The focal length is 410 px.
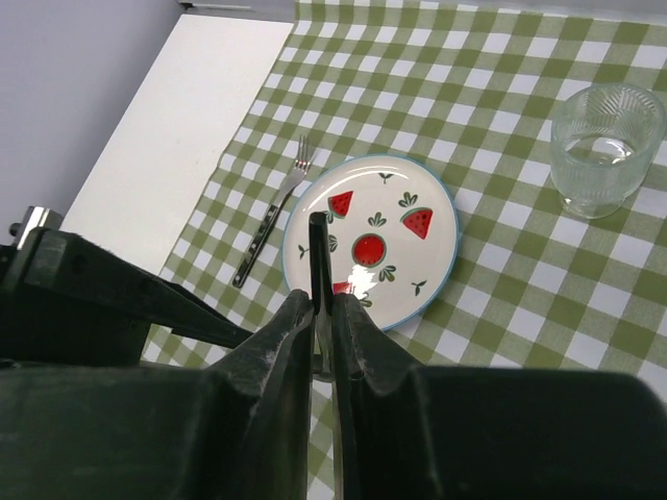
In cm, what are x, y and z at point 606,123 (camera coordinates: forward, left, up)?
(30.5, -20.7, 9.3)

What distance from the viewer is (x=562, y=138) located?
0.998 ft

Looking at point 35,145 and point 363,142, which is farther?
point 35,145

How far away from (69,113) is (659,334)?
0.92 meters

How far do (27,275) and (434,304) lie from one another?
342mm

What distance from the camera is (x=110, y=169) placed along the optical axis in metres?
0.75

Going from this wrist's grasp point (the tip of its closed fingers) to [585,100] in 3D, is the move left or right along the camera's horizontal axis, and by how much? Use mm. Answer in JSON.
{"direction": "right", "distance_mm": 188}

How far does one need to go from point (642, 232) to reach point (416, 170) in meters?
0.21

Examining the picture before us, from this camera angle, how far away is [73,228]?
74.3 cm

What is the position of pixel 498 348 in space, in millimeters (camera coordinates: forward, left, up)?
(371, -153, -93)

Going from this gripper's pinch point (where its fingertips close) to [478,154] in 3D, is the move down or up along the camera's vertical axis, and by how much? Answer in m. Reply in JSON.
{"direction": "up", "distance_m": 0.117}

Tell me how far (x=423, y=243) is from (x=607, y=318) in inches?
6.81

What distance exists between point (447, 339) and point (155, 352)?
1.288 ft

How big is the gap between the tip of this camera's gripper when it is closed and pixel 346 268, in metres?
0.31

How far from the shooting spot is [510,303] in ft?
1.24

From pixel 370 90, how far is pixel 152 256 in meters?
0.40

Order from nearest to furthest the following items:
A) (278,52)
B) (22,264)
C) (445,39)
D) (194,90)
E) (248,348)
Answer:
(248,348), (22,264), (445,39), (278,52), (194,90)

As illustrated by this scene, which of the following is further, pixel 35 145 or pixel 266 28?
pixel 35 145

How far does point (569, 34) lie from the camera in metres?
0.43

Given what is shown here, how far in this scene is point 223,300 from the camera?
532mm

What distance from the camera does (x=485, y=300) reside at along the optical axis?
390mm

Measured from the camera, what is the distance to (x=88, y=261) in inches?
6.23

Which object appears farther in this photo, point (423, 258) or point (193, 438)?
point (423, 258)

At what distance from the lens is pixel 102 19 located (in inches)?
29.15

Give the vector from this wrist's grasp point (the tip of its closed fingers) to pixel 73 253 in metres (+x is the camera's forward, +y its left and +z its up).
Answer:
(0.003, 0.094, 0.016)

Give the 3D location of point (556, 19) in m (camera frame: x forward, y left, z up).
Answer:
(0.441, -0.246, 0.248)

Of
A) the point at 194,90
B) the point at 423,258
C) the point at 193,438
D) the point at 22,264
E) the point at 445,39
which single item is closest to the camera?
the point at 193,438
